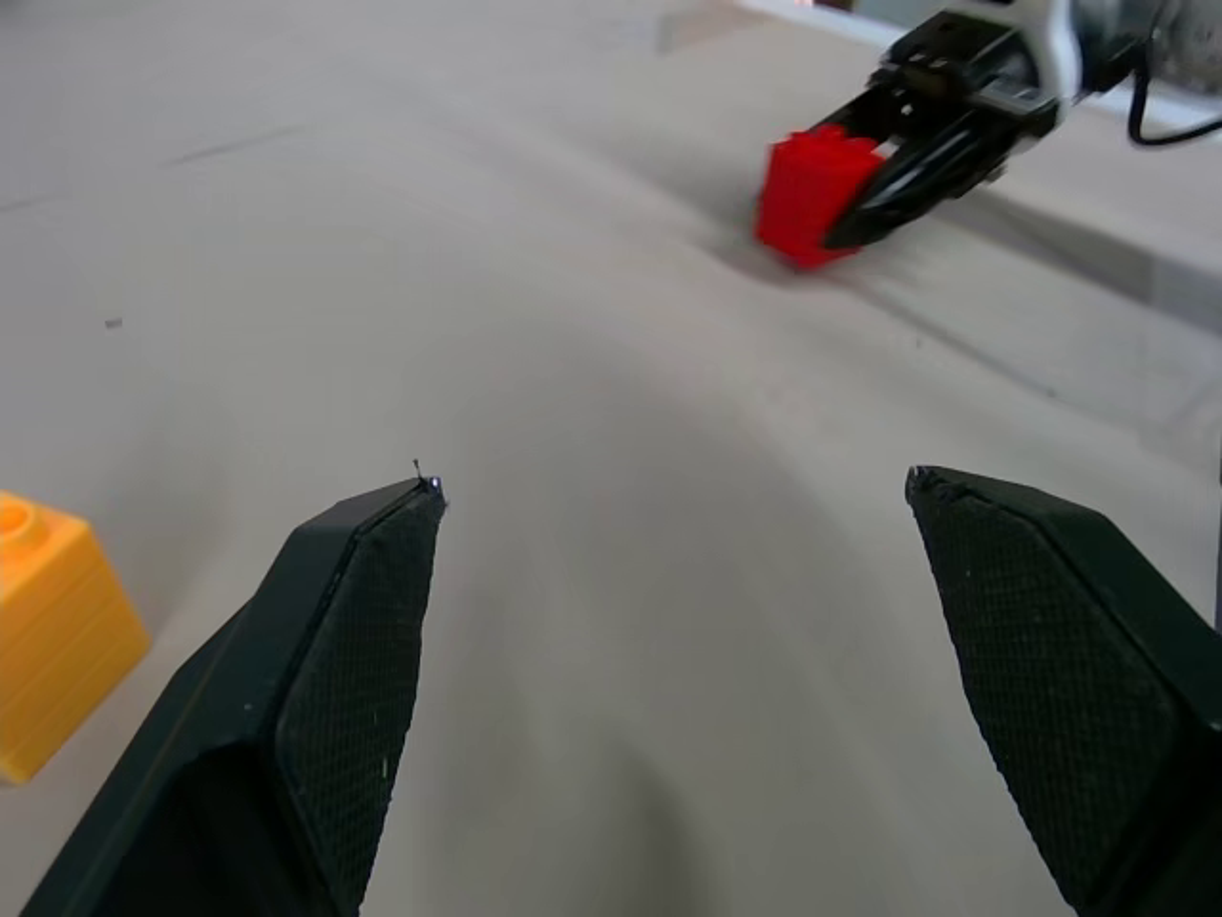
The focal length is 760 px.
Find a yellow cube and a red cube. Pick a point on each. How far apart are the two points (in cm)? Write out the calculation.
Yellow cube: pixel (50, 631), depth: about 13.2 cm
Red cube: pixel (816, 195), depth: about 27.3 cm
Offset across the image: about 21.6 cm
Depth offset = 27.3 - 13.2 = 14.1 cm
Total distance = sqrt(offset across the image^2 + depth offset^2) = sqrt(21.6^2 + 14.1^2) = 25.8 cm
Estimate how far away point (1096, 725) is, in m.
0.064
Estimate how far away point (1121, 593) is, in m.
0.065
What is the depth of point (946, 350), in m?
0.274
